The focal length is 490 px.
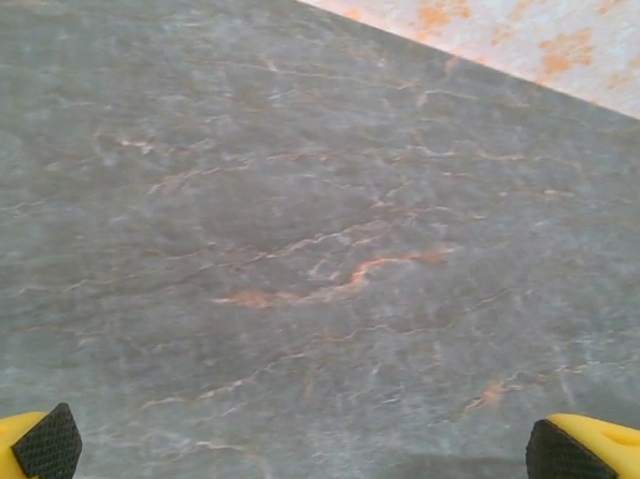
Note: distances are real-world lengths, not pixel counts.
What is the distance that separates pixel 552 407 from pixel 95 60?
1.289ft

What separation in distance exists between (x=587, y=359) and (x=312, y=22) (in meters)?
0.358

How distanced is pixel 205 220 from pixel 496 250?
0.221 m

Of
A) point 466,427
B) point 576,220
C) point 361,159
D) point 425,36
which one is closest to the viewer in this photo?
point 466,427

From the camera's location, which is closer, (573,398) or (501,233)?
(573,398)

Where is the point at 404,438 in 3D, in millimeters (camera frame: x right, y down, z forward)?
(48, 114, 277)

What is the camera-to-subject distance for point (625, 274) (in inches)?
16.50

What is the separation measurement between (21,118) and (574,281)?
0.414 meters

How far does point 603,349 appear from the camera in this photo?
36.7 cm

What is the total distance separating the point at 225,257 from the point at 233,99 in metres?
0.135

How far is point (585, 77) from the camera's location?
528 mm

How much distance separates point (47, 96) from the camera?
31.1 cm

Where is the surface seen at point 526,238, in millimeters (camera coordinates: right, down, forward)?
(165, 0, 399)

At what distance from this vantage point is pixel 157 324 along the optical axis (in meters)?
0.261

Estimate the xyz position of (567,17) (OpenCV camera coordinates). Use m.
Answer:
(0.232, -0.208, 0.476)

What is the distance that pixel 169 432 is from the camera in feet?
0.773

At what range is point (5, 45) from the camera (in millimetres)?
321

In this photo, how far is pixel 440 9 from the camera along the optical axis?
1.552 feet

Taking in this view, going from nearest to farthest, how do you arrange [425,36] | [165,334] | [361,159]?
[165,334] < [361,159] < [425,36]

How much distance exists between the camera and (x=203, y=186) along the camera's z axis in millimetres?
318

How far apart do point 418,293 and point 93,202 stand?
215 millimetres

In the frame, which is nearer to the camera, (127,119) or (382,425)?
(382,425)

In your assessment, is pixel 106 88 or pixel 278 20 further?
pixel 278 20
